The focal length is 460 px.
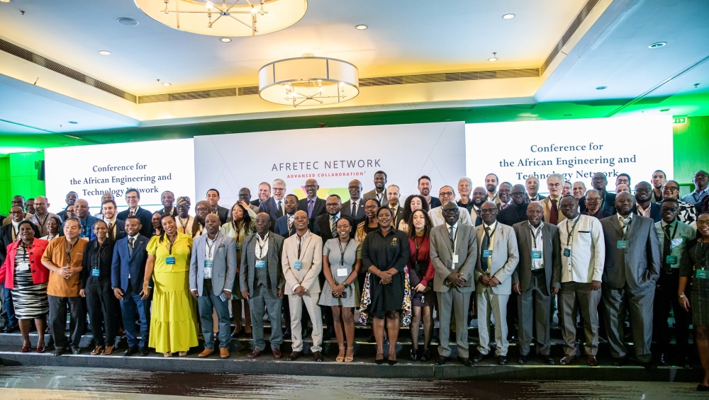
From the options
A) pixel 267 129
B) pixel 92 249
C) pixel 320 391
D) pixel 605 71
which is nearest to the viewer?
pixel 320 391

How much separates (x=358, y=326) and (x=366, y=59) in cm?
437

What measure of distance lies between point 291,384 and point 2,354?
3.81 metres

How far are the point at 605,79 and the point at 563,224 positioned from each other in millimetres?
3377

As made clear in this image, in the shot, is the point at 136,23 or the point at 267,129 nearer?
the point at 136,23

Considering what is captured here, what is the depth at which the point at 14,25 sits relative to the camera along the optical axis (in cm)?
614

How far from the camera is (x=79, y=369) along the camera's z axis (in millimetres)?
5359

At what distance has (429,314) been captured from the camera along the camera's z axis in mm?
4801

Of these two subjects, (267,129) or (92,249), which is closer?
(92,249)

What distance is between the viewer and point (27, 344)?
18.6 ft

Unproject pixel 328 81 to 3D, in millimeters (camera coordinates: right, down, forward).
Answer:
(-368, -1692, 6586)

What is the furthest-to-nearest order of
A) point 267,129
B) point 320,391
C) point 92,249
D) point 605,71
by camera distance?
point 267,129 > point 605,71 > point 92,249 > point 320,391

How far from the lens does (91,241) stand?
556 cm

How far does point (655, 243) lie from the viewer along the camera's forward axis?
4516 mm

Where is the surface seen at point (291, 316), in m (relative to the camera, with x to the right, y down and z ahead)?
(-0.69, 1.27, 5.03)

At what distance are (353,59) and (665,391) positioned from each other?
6.08 meters

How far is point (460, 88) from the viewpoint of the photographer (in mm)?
8250

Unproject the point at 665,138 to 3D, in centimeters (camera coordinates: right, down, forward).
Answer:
(517, -103, 771)

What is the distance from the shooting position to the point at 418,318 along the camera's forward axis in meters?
4.81

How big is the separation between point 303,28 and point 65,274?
169 inches

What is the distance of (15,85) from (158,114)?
2.83 meters

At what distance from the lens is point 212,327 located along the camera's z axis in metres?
5.28
